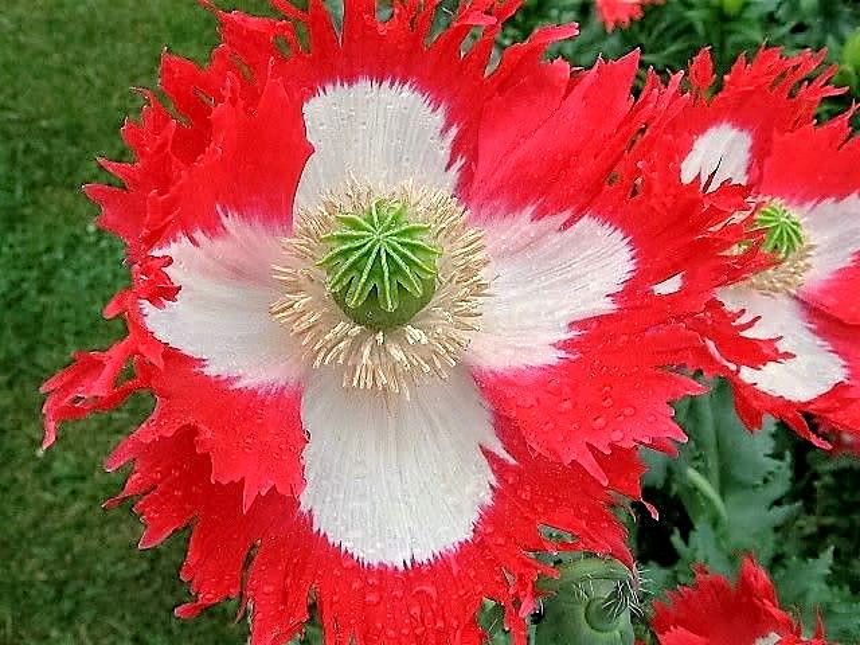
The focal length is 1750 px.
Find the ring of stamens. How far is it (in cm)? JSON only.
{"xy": [399, 341], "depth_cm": 28.2}
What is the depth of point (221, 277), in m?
0.27
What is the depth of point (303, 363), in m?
0.28
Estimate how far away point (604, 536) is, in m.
0.26
